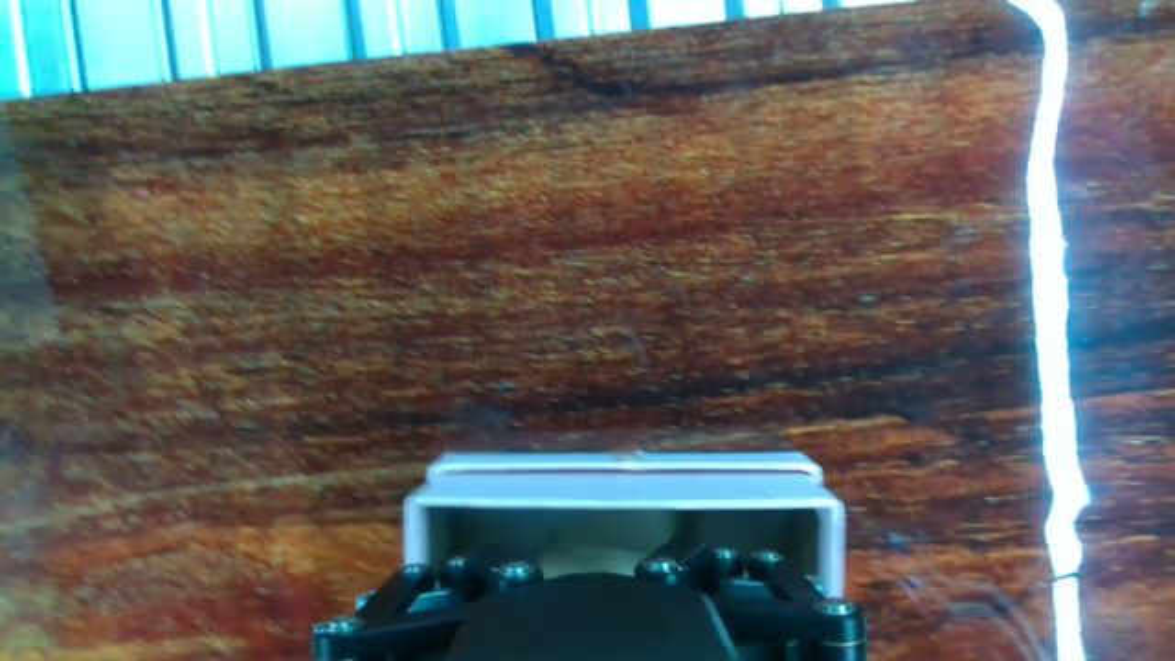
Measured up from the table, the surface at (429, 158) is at 0 mm.
